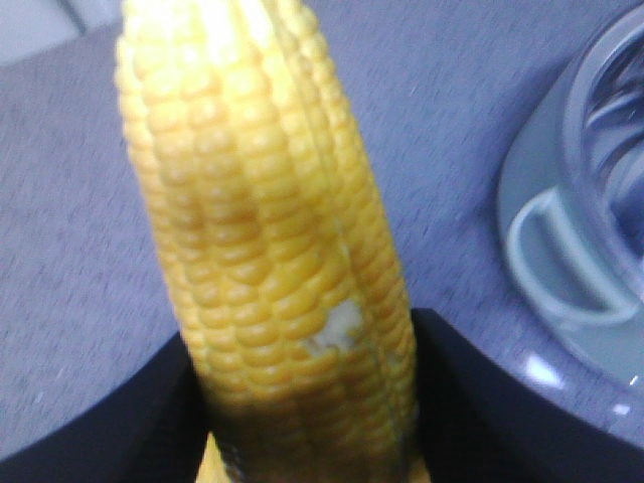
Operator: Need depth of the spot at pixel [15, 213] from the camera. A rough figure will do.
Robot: 16 inches or so.
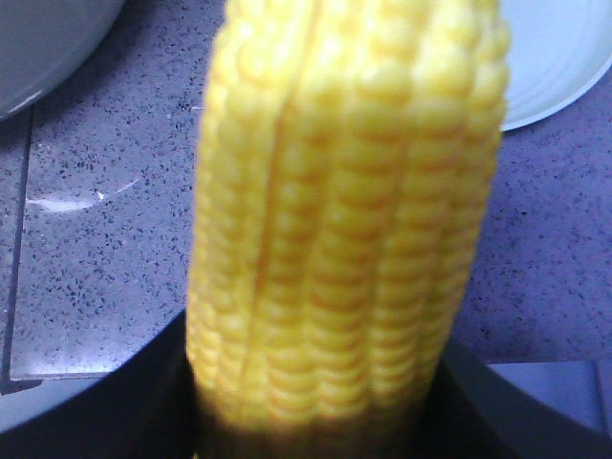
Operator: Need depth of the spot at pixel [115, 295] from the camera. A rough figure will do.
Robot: 9 inches or so.
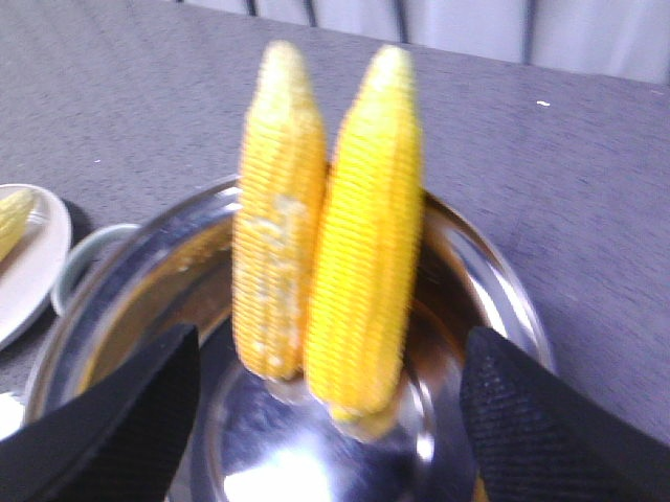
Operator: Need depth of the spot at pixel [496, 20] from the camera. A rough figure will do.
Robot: 19 inches or so.
